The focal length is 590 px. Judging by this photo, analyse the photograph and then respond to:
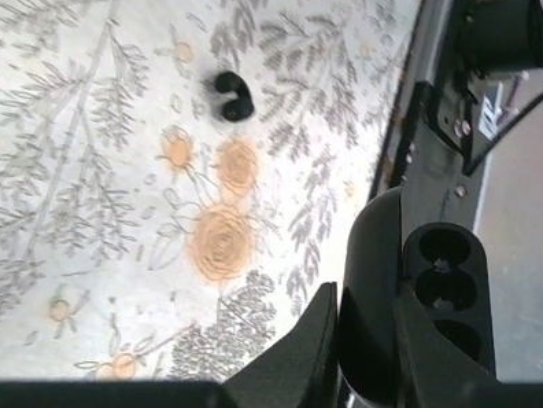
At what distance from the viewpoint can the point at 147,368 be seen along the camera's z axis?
291mm

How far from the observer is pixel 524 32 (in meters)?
0.44

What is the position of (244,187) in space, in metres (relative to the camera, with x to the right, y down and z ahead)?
(-0.013, -0.009, 0.330)

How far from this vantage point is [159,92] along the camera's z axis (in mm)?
293

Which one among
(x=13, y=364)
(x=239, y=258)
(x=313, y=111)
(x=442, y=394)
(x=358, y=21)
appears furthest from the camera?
(x=358, y=21)

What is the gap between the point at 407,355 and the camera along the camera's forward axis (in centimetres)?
9.3

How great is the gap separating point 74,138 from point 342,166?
177mm

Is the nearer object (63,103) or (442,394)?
(442,394)

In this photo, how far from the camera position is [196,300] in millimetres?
310

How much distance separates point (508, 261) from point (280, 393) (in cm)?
55.1

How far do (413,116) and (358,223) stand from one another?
0.31m

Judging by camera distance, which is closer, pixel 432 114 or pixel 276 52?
pixel 276 52

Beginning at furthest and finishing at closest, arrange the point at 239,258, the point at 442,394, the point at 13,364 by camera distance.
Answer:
the point at 239,258, the point at 13,364, the point at 442,394

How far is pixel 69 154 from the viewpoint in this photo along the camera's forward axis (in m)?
0.26

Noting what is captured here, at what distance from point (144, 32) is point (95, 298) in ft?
0.40

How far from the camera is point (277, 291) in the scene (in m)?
0.35

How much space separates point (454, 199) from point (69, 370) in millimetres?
333

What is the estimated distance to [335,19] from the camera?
0.38m

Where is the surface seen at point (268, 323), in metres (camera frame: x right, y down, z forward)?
(-0.001, 0.069, 0.344)

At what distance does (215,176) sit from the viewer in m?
0.32

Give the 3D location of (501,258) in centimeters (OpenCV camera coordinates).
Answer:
(23.0, 5.5, 56.2)

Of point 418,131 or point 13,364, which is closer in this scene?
point 13,364

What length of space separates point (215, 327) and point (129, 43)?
0.478 feet
